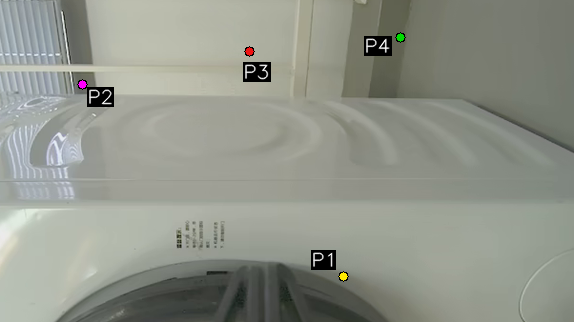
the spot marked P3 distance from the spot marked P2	42.3 cm
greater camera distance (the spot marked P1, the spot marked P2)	The spot marked P2
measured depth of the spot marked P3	117.4 cm
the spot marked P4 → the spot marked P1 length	78.3 cm
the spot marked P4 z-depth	106.5 cm
